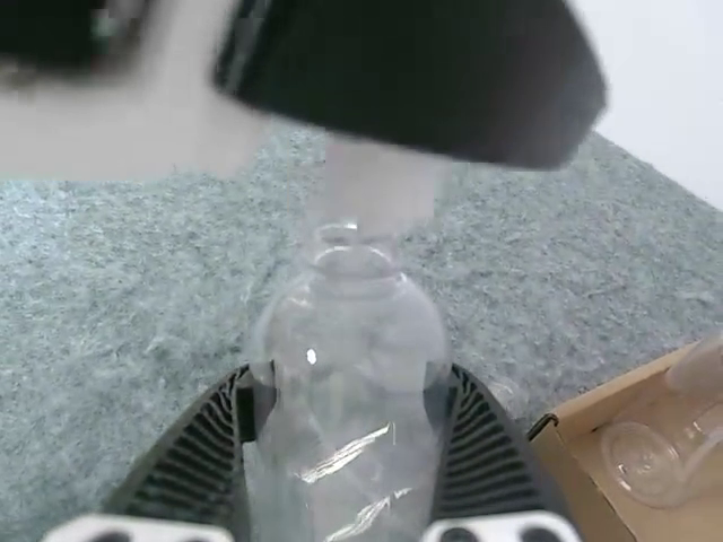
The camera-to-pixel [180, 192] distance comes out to 28.2 centimetres.
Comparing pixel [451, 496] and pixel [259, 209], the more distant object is pixel [259, 209].
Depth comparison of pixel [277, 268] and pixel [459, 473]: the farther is pixel [277, 268].
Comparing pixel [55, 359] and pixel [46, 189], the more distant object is pixel [46, 189].
